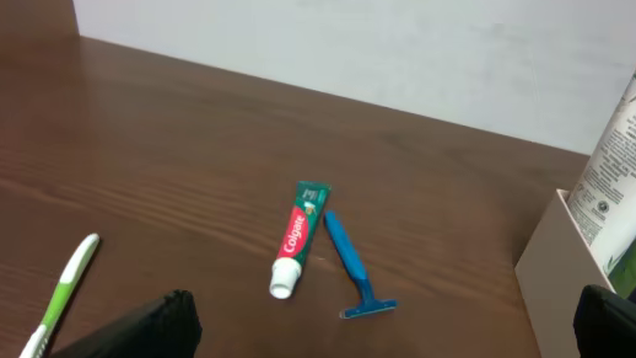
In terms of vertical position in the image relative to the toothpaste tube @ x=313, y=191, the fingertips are further down.
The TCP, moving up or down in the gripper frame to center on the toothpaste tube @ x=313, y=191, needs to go 0.119 m down.
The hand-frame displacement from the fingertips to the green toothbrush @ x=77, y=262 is 0.208 m left, 0.108 m down and 0.146 m forward.
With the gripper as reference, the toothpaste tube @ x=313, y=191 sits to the left.
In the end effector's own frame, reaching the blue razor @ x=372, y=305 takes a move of 0.004 m left, 0.148 m down and 0.148 m forward.
